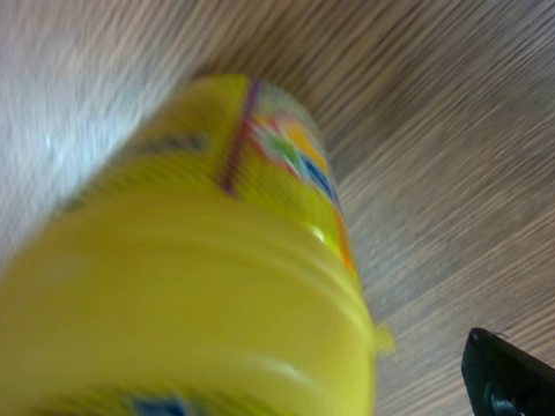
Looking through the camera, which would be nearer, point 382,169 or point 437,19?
point 437,19

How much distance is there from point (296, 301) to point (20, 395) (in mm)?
50

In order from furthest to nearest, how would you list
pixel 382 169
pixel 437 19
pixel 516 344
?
pixel 516 344 → pixel 382 169 → pixel 437 19

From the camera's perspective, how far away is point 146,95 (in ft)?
0.387

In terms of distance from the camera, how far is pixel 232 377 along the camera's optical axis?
0.064 metres

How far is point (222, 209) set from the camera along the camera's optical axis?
0.248ft

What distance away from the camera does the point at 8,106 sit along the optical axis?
122 millimetres

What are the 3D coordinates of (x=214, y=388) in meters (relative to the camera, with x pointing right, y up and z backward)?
(-0.010, -0.030, -0.062)

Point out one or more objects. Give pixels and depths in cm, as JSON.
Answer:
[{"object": "yellow container", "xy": [179, 254], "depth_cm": 7.0}]

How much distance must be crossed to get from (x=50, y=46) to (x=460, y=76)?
0.123 metres

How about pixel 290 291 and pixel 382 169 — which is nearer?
pixel 290 291

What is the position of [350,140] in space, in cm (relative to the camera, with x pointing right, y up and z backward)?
(2.4, 2.2, -12.3)

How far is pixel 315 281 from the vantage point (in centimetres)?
7.8

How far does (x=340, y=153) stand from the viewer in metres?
0.125

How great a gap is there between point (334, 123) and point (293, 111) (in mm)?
18

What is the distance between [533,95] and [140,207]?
118 mm

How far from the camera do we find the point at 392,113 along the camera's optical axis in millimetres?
117

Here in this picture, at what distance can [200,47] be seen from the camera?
0.361ft
